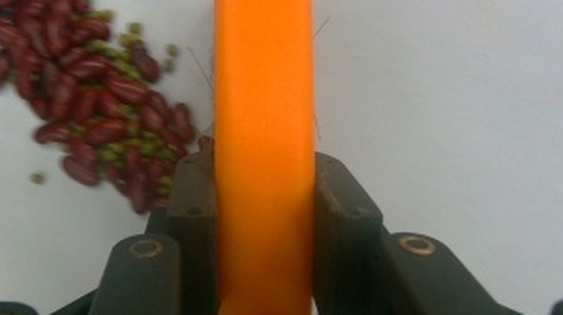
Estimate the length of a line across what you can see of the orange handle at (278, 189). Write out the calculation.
Real size ≈ 1.9 cm
Edges: (218, 189), (312, 189)
Size in pixels = 312 - 218 = 94 px
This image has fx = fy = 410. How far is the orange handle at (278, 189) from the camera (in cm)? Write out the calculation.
Distance from the camera = focal length · real size / size in pixels = 410 · 1.9 / 94 = 8.3 cm
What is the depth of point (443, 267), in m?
0.065
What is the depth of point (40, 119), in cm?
15.1
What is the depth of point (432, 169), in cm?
16.0
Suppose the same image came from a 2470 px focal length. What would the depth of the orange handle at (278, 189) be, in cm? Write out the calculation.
Distance from the camera = focal length · real size / size in pixels = 2470 · 1.9 / 94 = 49.9 cm
